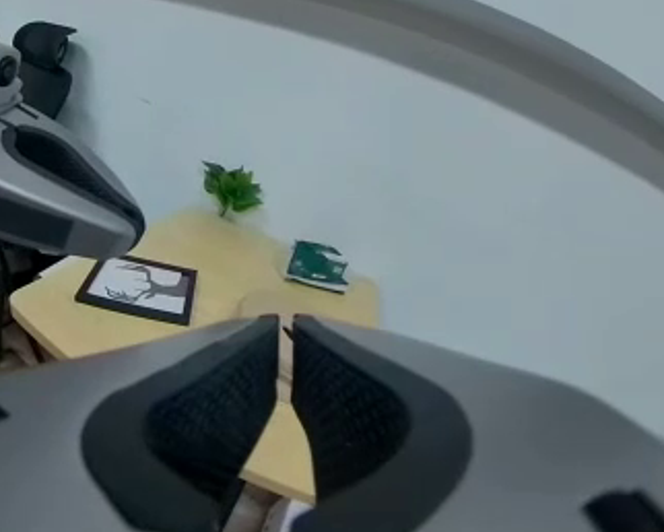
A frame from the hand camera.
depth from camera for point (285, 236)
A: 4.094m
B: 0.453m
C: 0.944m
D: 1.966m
C: 0.944m
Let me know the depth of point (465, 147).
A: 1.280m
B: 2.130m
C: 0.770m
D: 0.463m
C: 0.770m
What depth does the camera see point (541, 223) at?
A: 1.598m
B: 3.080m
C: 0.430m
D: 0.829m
D: 0.829m
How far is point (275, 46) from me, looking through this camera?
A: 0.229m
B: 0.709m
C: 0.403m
B: 0.709m
